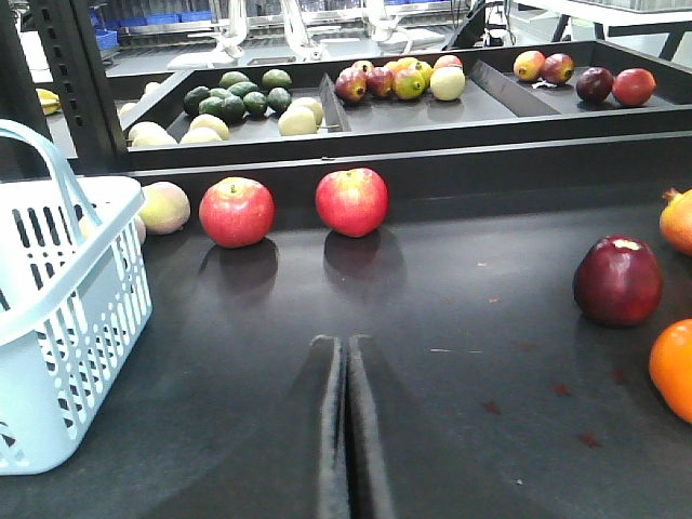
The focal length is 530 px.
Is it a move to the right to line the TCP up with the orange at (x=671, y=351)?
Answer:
yes
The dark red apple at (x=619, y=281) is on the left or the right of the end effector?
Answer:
I'm going with right.
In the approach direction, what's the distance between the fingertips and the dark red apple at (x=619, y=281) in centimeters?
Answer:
34.2 cm forward.
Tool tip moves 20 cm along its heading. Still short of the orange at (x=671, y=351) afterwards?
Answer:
yes
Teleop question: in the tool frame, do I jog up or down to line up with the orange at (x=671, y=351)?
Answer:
Move the gripper down.
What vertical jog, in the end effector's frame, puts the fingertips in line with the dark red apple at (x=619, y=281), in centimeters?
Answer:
It's 13.9 cm down.
